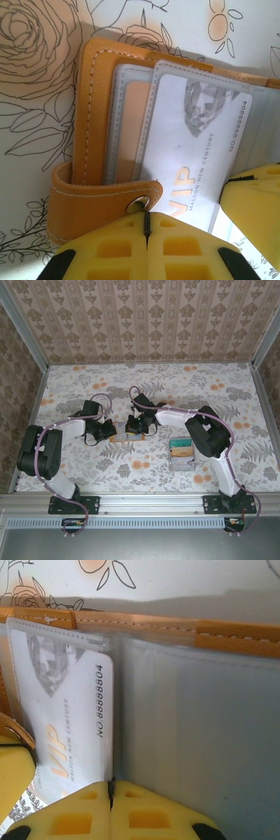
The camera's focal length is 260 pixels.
how much to move the arm left or right and up or down so it lines up with the white VIP card at (68, 709)
I need it in cm. Roughly is fine.
Answer:
1 centimeter to the left, then 3 centimeters up
Going 3 centimeters along the direction the fingers point: short of the white VIP card at (68, 709) still?
Answer:
No
